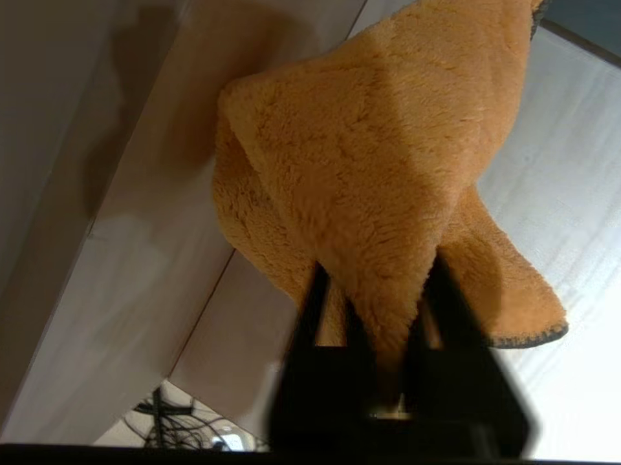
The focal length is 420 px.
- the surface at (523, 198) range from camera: 23.8cm.
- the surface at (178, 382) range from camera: 30.7cm.
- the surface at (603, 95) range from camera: 22.2cm.
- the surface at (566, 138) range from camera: 22.9cm.
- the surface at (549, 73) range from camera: 22.6cm.
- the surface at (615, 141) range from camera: 22.4cm.
